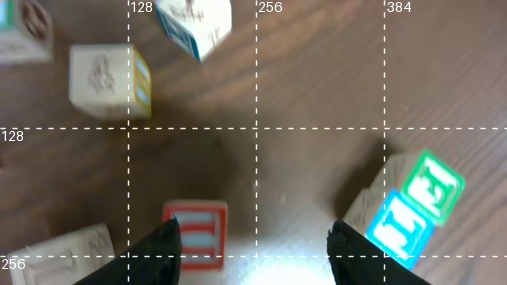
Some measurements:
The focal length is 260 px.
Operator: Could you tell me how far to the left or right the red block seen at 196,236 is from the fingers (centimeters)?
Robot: 2.6 cm left
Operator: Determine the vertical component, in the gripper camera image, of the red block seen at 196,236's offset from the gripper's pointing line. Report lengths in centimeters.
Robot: 1.9 cm down
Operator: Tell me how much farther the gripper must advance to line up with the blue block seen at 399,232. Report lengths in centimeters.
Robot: 2.6 cm
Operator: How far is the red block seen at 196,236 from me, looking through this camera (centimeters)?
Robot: 11.9 cm
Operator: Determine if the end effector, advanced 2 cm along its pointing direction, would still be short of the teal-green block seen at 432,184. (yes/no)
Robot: Yes
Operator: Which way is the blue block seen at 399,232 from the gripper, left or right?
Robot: Right
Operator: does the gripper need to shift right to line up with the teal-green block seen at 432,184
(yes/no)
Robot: Yes
